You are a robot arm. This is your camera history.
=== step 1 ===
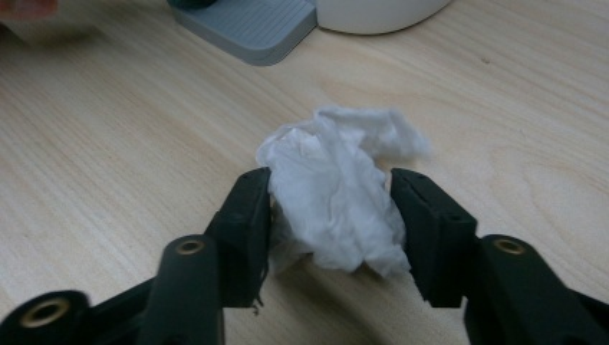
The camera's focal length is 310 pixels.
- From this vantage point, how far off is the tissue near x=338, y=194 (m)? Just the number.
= 0.087
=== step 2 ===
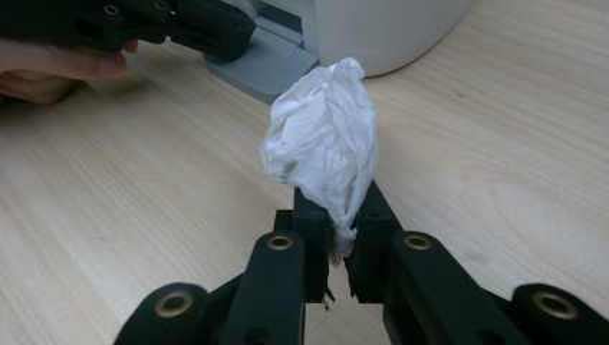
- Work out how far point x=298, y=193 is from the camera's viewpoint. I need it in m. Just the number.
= 0.089
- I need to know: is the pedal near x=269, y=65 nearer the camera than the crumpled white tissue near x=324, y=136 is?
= No
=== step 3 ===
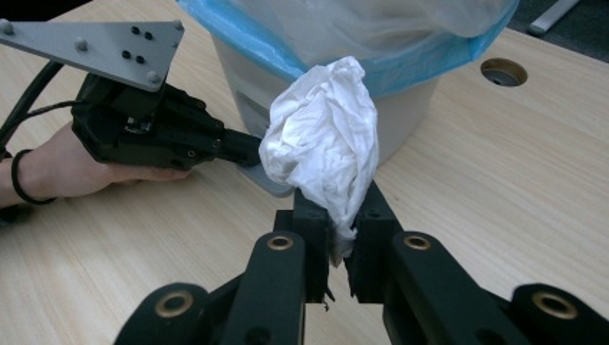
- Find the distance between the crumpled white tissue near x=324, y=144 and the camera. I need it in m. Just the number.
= 0.089
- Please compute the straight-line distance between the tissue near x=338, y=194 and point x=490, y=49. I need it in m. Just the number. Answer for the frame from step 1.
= 0.116
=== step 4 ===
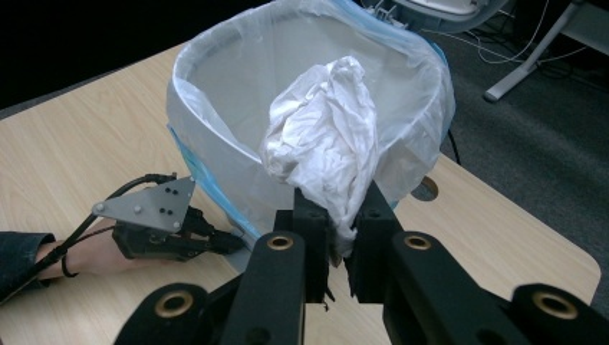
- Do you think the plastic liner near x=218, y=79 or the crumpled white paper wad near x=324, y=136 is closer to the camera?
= crumpled white paper wad
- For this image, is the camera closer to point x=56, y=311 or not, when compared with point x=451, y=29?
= No
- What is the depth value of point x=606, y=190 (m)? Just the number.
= 1.247
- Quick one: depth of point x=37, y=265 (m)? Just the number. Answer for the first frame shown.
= 0.105
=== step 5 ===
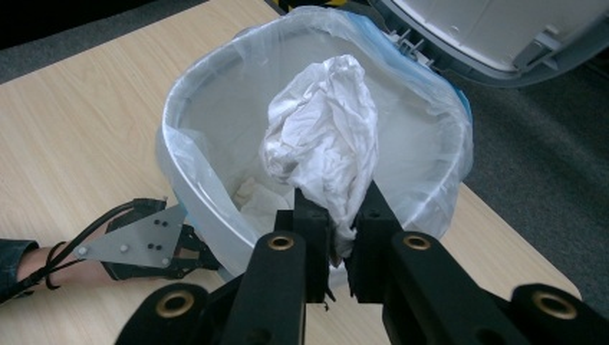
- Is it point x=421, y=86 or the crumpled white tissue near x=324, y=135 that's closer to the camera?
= crumpled white tissue near x=324, y=135
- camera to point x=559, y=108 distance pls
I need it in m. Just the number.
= 1.430
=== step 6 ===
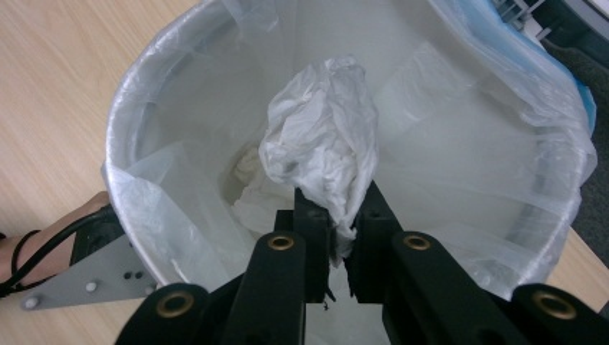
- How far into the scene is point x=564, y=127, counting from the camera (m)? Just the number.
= 0.153
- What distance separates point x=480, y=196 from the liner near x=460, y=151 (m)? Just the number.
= 0.041
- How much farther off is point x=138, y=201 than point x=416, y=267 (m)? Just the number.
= 0.060
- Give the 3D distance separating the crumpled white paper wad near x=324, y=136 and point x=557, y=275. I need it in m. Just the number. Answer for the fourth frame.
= 0.492
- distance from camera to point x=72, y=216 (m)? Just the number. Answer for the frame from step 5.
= 0.405
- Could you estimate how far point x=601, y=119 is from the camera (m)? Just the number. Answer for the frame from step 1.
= 0.128
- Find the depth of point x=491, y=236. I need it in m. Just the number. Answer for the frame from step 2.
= 0.133
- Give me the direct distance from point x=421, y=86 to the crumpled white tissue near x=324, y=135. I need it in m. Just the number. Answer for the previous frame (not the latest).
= 0.185
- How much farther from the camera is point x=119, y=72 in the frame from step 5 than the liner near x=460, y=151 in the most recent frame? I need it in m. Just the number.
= 0.296
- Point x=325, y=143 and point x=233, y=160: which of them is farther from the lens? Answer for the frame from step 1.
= point x=233, y=160
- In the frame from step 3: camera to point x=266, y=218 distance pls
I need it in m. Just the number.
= 0.268
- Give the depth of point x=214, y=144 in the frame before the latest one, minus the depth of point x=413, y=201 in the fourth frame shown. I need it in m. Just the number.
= -0.163
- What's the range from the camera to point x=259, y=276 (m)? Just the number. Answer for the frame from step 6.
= 0.061
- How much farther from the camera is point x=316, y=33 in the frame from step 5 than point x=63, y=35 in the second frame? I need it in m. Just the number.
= 0.146
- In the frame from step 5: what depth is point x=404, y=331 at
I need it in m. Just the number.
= 0.066
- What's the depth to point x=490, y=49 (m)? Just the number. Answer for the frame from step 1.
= 0.145
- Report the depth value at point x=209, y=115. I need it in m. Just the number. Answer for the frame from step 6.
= 0.210
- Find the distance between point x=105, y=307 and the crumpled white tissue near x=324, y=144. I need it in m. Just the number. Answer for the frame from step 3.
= 0.240
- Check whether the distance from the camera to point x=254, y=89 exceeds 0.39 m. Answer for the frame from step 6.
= No
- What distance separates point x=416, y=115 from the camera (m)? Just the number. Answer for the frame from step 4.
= 0.228
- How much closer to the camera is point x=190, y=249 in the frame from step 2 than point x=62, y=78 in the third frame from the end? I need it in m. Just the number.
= 1.007
